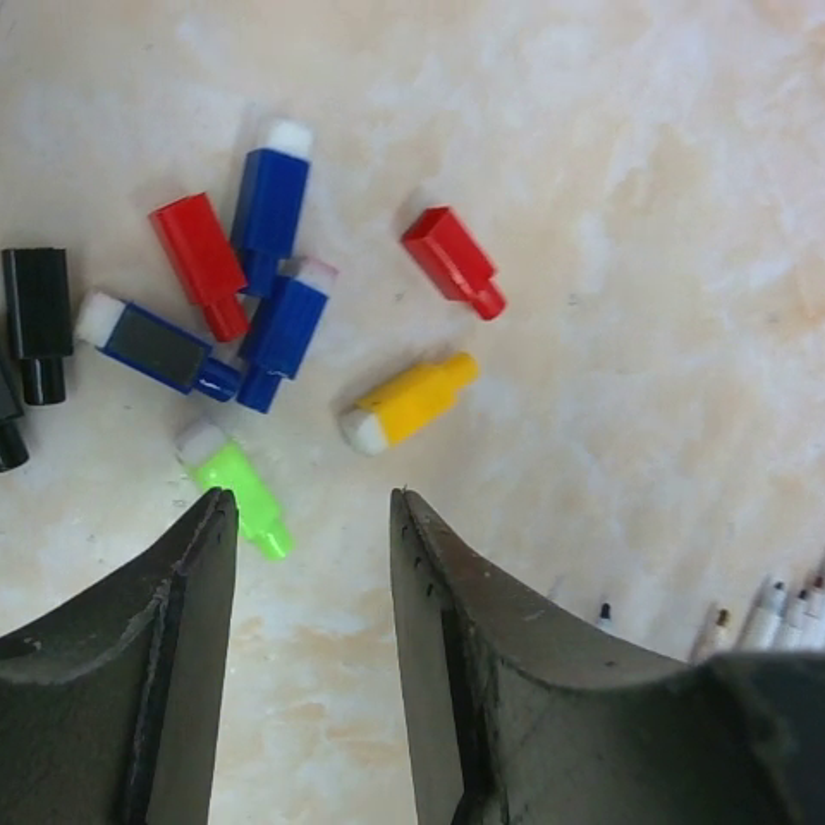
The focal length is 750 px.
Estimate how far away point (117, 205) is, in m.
0.17
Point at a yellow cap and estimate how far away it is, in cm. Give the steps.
Position in the image: (408, 401)
Opposite edges: (348, 442), (473, 358)
Apparent size = sqrt((473 - 348)**2 + (442 - 358)**2) = 151 px
Real size ~ 4.3 cm
Depth = focal length * real size / apparent size = 750 * 4.3 / 151 = 21.4 cm
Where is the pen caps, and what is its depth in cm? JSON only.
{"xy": [287, 325], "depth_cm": 18.0}
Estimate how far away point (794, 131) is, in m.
0.26
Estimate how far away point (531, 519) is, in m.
0.24
